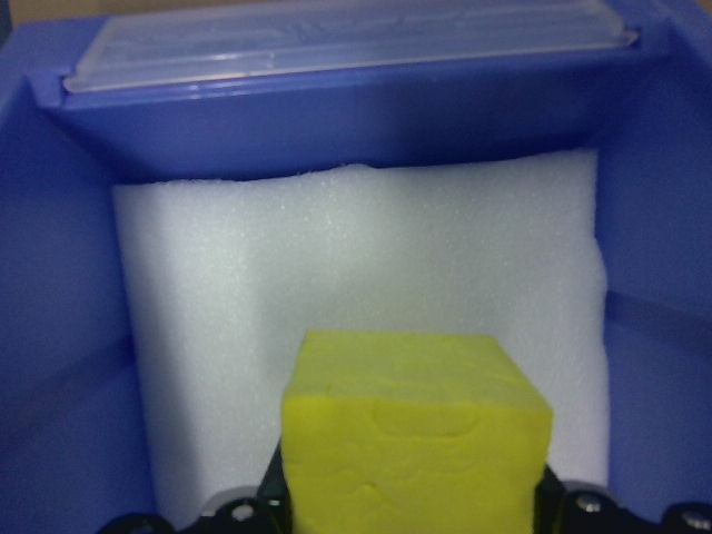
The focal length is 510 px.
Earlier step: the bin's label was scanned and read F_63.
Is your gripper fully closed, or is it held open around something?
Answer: It is held partly open, closed around a block.
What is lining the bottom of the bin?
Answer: A sheet of white foam
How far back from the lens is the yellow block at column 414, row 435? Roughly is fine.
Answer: 131 mm
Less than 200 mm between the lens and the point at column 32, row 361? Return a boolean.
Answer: true
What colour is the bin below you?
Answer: Blue
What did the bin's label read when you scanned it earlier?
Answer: The bin's label read F_63.
